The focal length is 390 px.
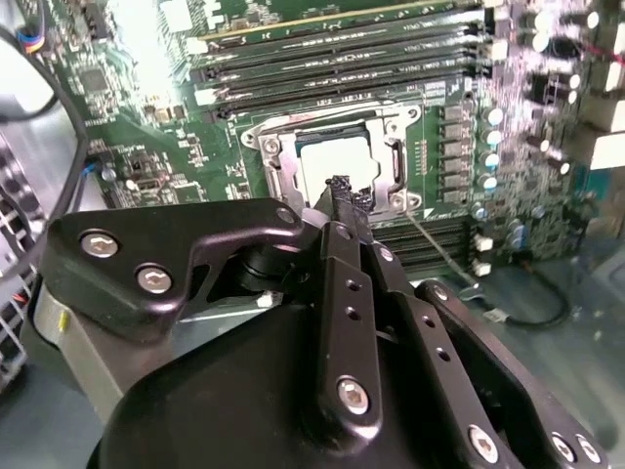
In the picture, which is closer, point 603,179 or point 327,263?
point 327,263

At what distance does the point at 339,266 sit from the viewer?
0.318ft

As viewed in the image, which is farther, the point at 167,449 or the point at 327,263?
the point at 327,263

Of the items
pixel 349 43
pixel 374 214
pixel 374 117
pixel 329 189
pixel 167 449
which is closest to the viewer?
pixel 167 449

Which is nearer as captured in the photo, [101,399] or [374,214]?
[101,399]

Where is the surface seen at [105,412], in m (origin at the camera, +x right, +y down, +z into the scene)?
(-0.034, 0.030, 0.064)

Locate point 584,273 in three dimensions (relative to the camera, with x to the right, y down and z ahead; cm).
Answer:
(16.3, 2.4, 22.8)

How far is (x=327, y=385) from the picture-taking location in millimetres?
61

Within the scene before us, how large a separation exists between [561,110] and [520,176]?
4.2 cm

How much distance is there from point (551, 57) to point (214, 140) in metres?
0.191

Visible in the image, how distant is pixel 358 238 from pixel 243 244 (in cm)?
4.5

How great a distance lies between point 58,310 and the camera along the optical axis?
0.232 ft

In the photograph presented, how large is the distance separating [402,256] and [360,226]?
0.452 feet

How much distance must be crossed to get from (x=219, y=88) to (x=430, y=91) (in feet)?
0.375

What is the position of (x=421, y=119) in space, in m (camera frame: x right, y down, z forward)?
(0.063, -0.065, 0.221)

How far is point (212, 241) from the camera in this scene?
0.089m

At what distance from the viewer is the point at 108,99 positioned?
210mm

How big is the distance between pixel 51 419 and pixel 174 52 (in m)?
0.218

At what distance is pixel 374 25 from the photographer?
193 mm

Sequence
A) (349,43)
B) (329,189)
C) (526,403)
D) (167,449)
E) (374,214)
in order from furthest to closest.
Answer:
(374,214), (349,43), (329,189), (526,403), (167,449)

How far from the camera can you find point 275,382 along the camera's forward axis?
0.068m

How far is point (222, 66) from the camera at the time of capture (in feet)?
0.651

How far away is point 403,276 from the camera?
11.8cm
